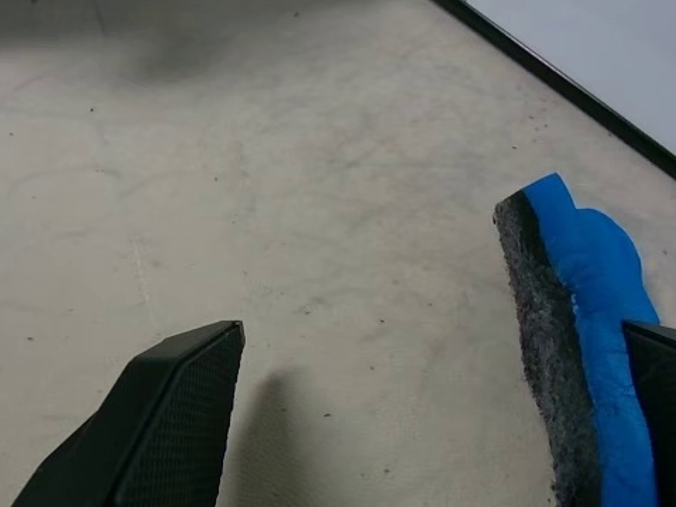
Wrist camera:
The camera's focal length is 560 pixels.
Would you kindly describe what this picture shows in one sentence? A blue object with a dark grey fuzzy side is beside a black gripper finger at the right, above a pale, scuffed surface dotted with dark specks, with another black finger at the lower left and a white, black-edged object in the top right corner.
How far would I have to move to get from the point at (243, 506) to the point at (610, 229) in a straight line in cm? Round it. Around 9 centimeters.
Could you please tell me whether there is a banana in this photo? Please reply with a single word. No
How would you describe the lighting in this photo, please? Somewhat dim, with soft shadows
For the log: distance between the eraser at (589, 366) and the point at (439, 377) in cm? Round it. Around 3 centimeters.
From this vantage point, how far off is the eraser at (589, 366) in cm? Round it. Around 9 centimeters.
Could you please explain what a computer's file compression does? It encodes data more compactly so that files take up less storage space.
